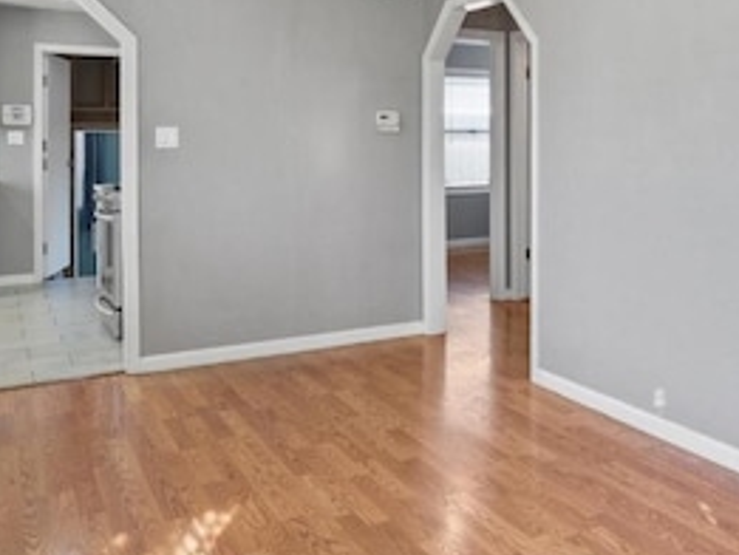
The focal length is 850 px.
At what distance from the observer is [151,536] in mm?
3264

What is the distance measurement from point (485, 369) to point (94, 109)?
5.73m

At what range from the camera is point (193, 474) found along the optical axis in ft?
12.4

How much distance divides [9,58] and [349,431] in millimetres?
5621

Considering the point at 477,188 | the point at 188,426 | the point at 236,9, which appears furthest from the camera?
the point at 477,188

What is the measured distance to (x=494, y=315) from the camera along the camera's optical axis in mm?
6596

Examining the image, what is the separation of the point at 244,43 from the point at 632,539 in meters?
3.71

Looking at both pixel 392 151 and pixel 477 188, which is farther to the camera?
pixel 477 188

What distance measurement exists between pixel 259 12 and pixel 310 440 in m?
2.67

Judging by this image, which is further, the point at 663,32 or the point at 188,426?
the point at 188,426

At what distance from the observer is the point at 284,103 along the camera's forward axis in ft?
17.8

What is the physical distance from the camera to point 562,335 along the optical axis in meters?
4.47

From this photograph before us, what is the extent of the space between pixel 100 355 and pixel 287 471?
2.50 metres

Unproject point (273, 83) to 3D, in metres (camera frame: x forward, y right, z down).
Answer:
(5.40, -0.57, -1.22)

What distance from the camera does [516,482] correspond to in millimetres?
3451

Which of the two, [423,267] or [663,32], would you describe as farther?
[423,267]

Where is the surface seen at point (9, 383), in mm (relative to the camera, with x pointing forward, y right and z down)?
(5329, -1890, 533)

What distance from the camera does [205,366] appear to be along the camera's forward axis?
543 cm

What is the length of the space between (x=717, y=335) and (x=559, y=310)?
1184 millimetres

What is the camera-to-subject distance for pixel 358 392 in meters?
4.76

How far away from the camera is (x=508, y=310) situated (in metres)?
6.79

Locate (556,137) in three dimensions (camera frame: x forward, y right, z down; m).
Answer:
(4.36, 0.99, -0.74)

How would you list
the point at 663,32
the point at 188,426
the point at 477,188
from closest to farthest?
the point at 663,32 < the point at 188,426 < the point at 477,188
